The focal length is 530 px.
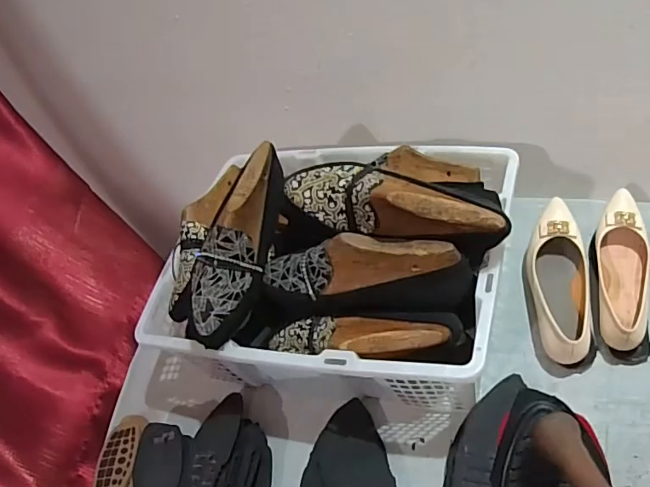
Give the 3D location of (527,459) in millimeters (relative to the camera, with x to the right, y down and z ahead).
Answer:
(124, 138, 295)

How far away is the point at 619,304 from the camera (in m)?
0.60

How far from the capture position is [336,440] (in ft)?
1.97

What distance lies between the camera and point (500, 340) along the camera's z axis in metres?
0.67

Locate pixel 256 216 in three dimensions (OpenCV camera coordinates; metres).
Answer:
(-0.083, -0.032, 0.617)

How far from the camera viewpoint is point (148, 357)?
0.84 m

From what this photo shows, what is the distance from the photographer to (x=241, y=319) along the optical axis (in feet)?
1.96

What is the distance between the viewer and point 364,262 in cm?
55.1

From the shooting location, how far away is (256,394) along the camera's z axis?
72.5 centimetres

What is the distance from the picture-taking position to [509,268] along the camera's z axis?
73.7 centimetres

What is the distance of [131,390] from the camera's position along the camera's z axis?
81.5 centimetres

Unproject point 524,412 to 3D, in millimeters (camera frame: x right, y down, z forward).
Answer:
(124, 108, 302)
